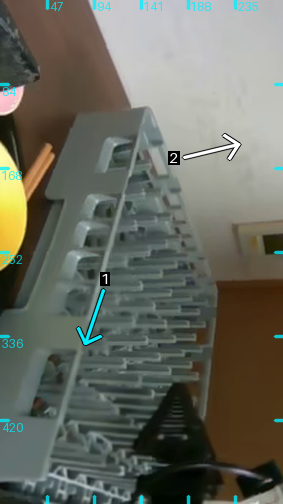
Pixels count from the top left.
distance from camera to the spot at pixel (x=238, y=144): 32 inches
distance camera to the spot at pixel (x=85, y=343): 22 inches
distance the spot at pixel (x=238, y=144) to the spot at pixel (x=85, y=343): 19 inches
